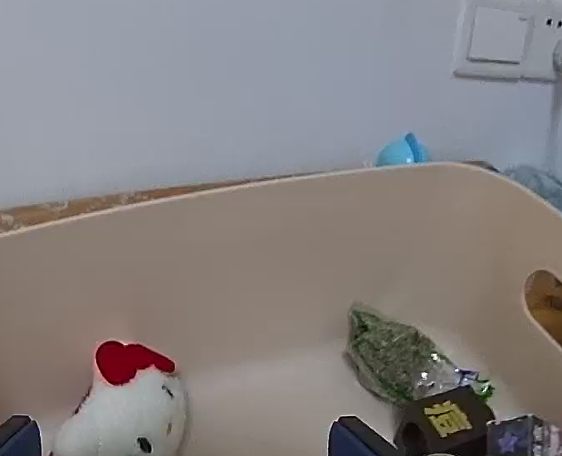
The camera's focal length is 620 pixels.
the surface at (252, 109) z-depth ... 50.1 centimetres
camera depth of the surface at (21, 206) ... 46.7 centimetres
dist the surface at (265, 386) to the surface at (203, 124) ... 24.5 centimetres
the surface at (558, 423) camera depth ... 28.7 centimetres
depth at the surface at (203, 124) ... 49.2 centimetres
